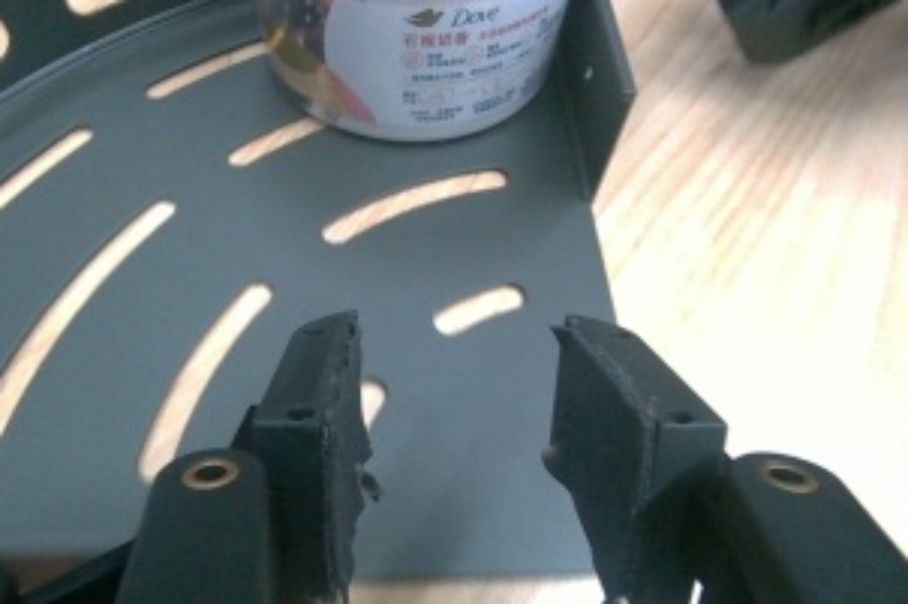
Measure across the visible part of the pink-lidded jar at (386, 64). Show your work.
Real span ≈ 8.0 cm
Opposite edges: (272, 64), (548, 64)
Span in pixels = 548 − 272 = 276 px
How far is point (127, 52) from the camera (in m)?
0.21
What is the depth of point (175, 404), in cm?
15.4
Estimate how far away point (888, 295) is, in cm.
17.6
